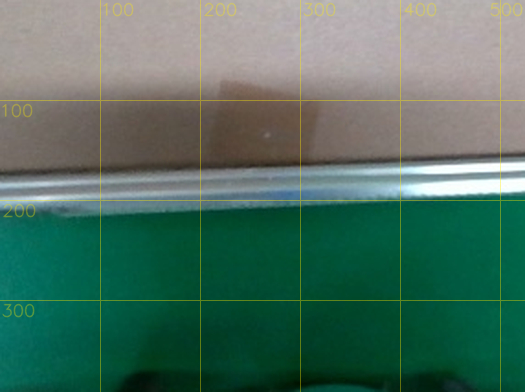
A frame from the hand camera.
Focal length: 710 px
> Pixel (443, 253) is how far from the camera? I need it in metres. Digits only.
0.143
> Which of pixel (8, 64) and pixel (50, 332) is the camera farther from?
pixel (8, 64)
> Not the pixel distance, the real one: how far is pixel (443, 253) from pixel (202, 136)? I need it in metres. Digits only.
0.092
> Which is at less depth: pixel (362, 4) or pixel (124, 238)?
pixel (124, 238)
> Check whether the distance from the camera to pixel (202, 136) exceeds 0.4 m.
no
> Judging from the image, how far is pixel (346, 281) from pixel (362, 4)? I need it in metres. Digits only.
0.090
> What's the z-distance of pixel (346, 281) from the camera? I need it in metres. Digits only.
0.146
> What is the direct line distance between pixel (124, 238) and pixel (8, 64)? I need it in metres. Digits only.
0.091
